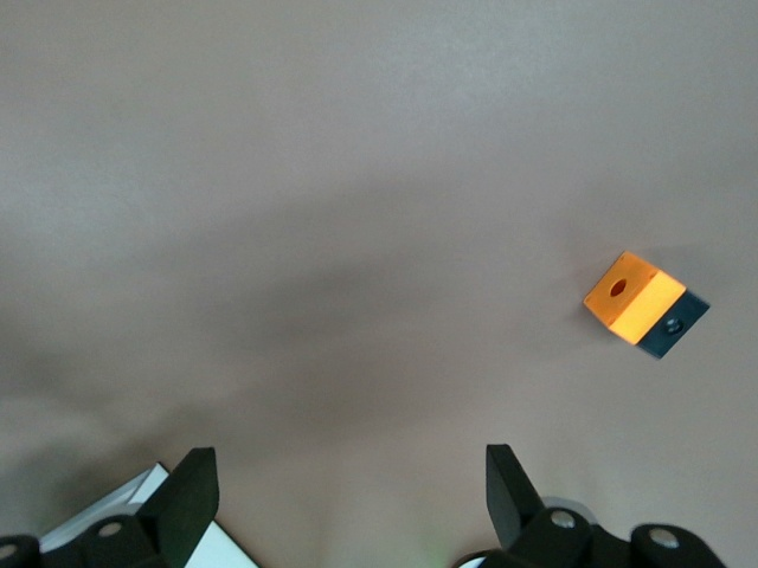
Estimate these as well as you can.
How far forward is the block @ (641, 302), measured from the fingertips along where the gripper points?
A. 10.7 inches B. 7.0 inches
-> A. 10.7 inches
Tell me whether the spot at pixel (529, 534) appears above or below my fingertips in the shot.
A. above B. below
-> B. below
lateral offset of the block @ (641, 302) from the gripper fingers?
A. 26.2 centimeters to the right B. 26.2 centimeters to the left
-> A. 26.2 centimeters to the right
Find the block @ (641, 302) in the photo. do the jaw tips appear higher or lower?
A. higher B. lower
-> B. lower
